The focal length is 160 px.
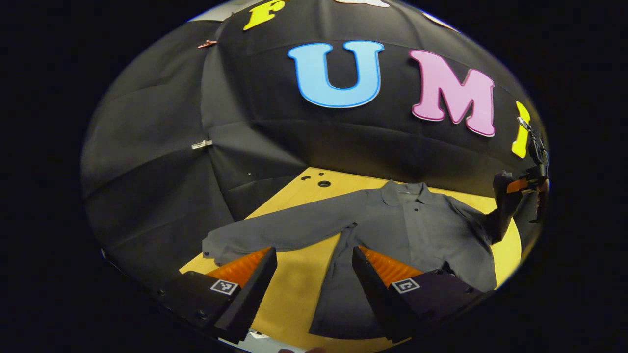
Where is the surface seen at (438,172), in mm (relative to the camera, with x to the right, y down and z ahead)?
(500, -36, 485)

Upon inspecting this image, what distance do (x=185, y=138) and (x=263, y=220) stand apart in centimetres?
54.6

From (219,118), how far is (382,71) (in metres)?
0.728

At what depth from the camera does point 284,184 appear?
81.2 centimetres

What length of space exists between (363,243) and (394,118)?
0.446 meters

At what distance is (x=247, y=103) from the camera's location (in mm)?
611

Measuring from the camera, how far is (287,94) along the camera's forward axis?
527 mm

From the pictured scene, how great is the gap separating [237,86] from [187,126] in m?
0.318

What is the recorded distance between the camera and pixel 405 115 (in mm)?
414

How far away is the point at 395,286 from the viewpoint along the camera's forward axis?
66 mm

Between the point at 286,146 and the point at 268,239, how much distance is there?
1.587 feet

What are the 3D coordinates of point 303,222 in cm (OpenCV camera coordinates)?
(-3.0, 13.6, 43.1)

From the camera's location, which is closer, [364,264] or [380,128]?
[364,264]

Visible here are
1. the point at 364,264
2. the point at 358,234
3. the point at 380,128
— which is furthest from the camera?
the point at 380,128

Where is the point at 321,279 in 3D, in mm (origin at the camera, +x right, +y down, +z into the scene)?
(15, 232, 262)

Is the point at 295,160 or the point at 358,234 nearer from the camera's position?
the point at 358,234

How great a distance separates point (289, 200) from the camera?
0.565 m

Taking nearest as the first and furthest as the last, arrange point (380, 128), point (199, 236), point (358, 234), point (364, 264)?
point (364, 264) → point (358, 234) → point (380, 128) → point (199, 236)

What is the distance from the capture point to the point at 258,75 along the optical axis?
50.0cm

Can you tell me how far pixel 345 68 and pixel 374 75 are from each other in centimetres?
9.8

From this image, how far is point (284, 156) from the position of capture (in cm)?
74.6

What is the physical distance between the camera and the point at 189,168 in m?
0.545

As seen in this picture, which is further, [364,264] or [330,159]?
[330,159]
